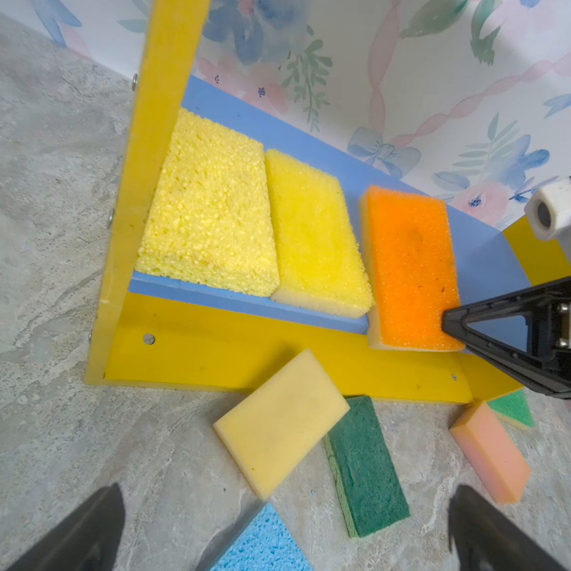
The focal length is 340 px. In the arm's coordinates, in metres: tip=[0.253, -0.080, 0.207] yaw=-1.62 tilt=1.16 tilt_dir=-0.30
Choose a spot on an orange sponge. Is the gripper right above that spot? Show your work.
Orange sponge: pixel (408, 261)
Going straight down, the gripper lands at: (140, 548)
Offset right in the image ≈ 0.124 m
Offset up in the image ≈ 0.163 m
Image right, in the arm's axes = (cos(yaw), sin(yaw)) = (cos(-1.62), sin(-1.62)) = (-0.049, -0.999)
Image up, in the arm's axes = (-sin(yaw), cos(yaw)) = (0.999, -0.049)
Move = offset right * image right + offset up * image up = 0.124 * (-0.049, -0.999) + 0.163 * (0.999, -0.049) = (0.157, -0.132) m
New position = tip + move = (0.253, -0.080) + (0.157, -0.132) = (0.410, -0.212) m
Distance to move = sqrt(0.157^2 + (-0.132)^2) = 0.205 m
Lined up (within 0.02 m)? 0.205 >= 0.02, so no
